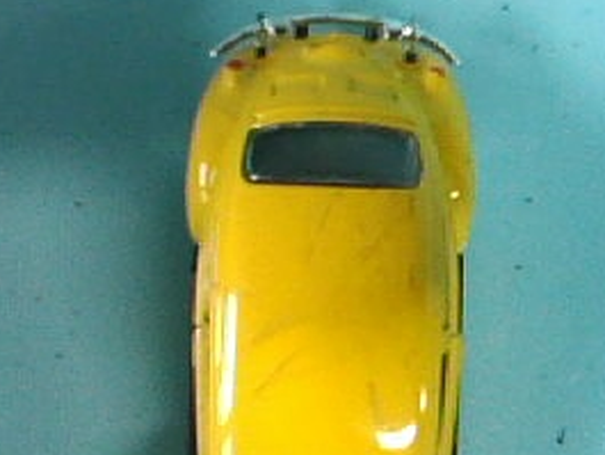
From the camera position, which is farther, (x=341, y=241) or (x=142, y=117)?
(x=142, y=117)

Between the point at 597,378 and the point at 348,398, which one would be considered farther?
the point at 597,378

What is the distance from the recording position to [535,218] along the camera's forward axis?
7.76 inches

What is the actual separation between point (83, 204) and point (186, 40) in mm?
34

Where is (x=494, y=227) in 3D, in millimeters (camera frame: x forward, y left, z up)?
(197, -34, 0)

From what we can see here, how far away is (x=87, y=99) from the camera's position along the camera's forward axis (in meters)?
0.198

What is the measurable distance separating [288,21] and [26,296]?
2.62 inches

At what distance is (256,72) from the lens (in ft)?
0.564

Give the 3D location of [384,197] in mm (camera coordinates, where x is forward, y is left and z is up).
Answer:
(161, -12, 4)

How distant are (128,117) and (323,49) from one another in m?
0.042

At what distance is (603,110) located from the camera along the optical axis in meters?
0.195

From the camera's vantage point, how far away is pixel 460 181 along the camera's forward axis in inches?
6.81

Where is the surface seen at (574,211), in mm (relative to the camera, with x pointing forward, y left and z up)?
(197, -48, 3)

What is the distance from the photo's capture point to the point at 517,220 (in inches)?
7.76

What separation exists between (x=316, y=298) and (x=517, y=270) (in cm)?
5.3

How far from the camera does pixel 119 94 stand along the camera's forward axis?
7.78 inches

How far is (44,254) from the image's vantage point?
0.200m

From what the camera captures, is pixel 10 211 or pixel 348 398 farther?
pixel 10 211

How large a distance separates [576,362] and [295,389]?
63 millimetres

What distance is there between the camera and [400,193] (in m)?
0.161
